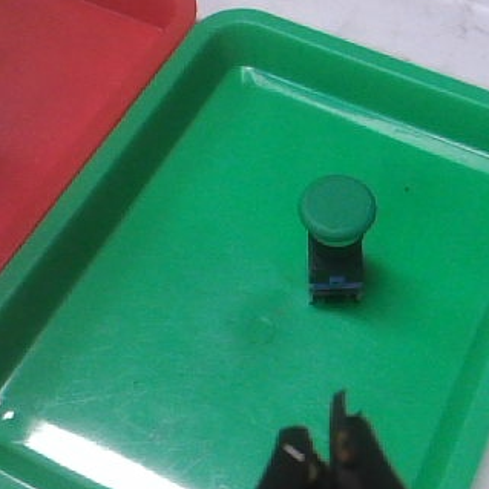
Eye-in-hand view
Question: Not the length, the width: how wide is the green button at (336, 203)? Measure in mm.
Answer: The green button at (336, 203): about 37 mm.

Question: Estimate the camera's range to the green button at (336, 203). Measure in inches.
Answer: Roughly 14.4 in from the viewpoint.

